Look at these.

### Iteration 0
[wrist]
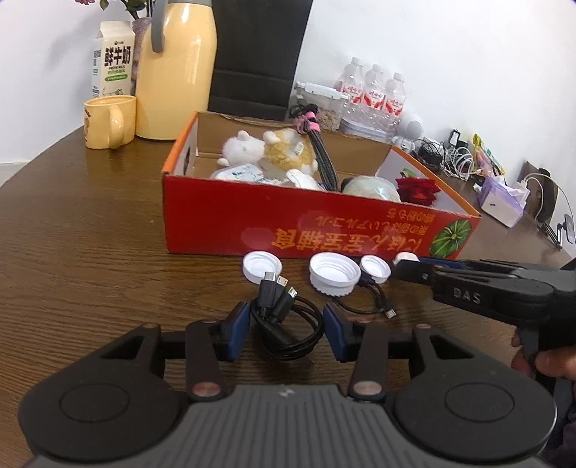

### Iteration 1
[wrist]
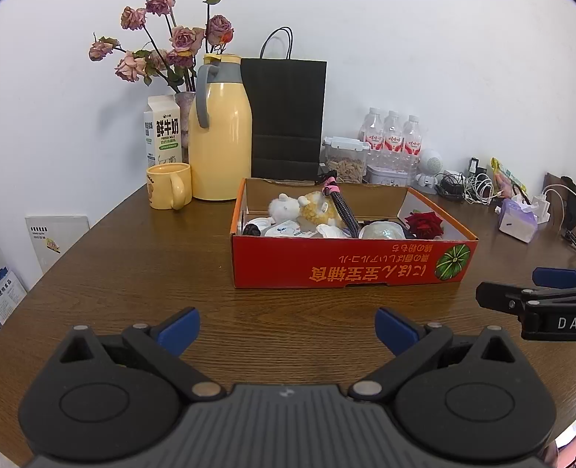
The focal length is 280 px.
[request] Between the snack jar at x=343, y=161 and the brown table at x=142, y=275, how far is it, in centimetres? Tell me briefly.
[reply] Estimated: 53.6 centimetres.
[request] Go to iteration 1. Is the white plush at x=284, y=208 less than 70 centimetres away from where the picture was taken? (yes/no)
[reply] yes
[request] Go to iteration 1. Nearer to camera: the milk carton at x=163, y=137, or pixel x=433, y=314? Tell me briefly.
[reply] pixel x=433, y=314
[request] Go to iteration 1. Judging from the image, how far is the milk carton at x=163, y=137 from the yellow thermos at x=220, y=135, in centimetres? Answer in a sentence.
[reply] It's about 17.5 centimetres.
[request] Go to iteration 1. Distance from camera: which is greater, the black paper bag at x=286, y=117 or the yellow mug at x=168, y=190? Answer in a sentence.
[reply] The black paper bag, it's more distant.
